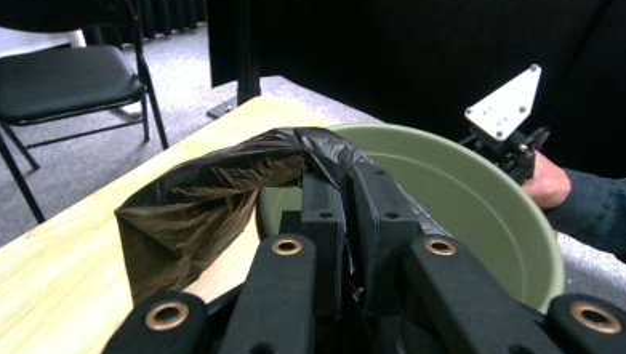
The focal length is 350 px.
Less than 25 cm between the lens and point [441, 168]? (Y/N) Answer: N
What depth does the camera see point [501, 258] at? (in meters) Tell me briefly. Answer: In this image, the depth of point [501, 258] is roughly 0.280 m.
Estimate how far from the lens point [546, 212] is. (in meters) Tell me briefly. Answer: The estimated depth of point [546, 212] from the camera is 0.419 m.
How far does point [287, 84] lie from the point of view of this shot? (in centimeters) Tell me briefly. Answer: From the viewpoint of this photo, point [287, 84] is 194.5 cm away.
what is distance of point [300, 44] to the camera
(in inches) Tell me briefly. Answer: Point [300, 44] is at a depth of 64.3 in.
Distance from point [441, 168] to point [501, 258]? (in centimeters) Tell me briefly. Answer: The actual distance between point [501, 258] and point [441, 168] is close to 9.6 cm.
